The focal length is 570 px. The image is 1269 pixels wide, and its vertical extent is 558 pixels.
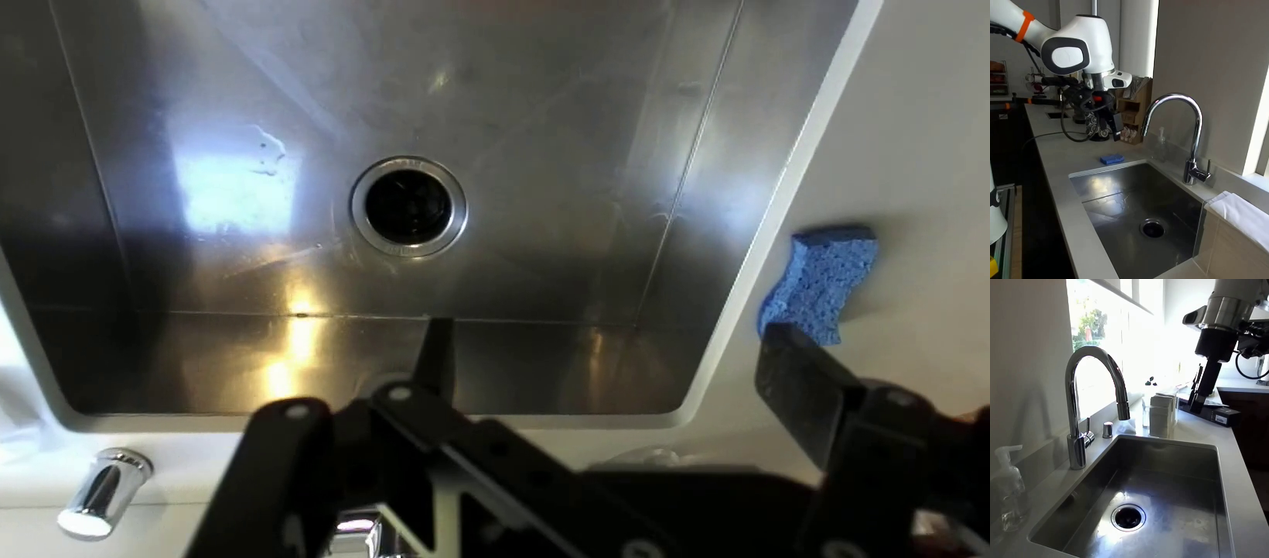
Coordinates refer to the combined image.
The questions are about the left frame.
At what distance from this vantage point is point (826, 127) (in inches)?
15.39

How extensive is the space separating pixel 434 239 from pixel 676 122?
0.273m

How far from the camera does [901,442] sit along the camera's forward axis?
0.094 metres

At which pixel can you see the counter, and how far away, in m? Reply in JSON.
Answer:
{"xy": [921, 154], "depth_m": 0.413}

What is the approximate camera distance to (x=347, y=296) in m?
0.641

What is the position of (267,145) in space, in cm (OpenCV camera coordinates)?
(-21.5, -12.6, 52.9)

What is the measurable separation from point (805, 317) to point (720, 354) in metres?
0.077

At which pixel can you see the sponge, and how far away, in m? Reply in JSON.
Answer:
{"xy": [822, 282], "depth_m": 0.454}

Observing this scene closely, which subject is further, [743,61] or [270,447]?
[743,61]

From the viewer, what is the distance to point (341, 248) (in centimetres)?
60.4

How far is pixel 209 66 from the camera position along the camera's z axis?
1.583 feet

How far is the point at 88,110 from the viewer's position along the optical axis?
0.491 meters

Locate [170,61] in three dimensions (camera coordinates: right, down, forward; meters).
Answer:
(-0.276, -0.184, 0.477)

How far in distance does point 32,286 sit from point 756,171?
1.898 feet

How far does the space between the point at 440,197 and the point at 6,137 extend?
0.343m

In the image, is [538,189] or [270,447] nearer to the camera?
[270,447]

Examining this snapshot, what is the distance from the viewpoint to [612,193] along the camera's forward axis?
23.62 inches

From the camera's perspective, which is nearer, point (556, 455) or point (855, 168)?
point (855, 168)

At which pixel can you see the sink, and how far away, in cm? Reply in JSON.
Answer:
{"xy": [542, 117], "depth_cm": 54.3}

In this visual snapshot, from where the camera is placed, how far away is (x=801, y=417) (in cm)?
13.7
